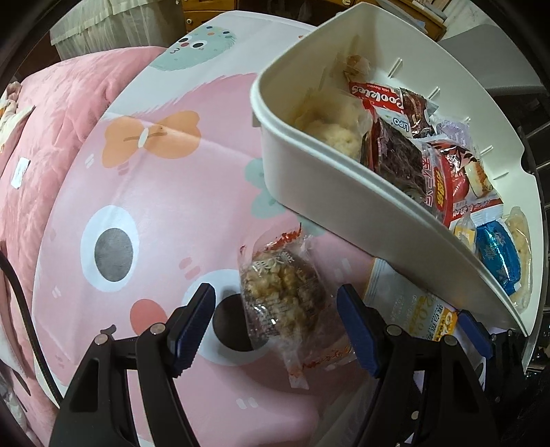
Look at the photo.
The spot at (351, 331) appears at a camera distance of 8.9 cm.
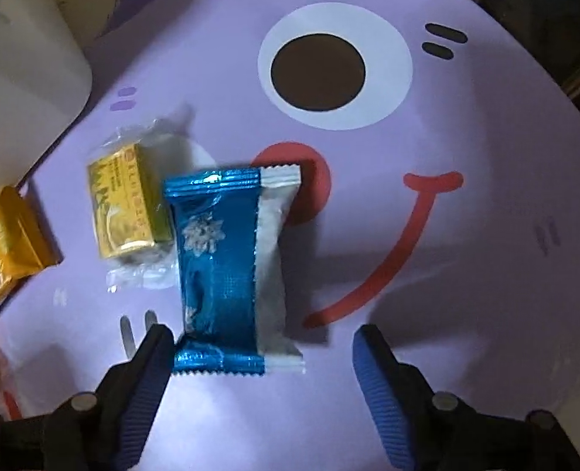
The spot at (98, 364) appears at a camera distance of 14.3 cm.
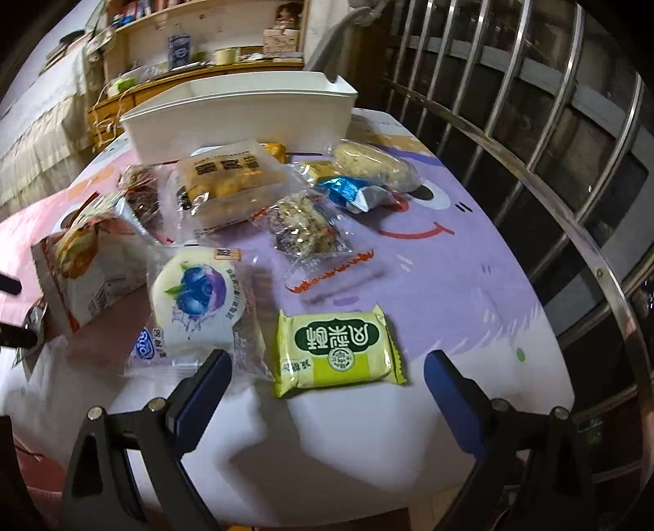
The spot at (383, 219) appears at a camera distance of 22.3 cm.
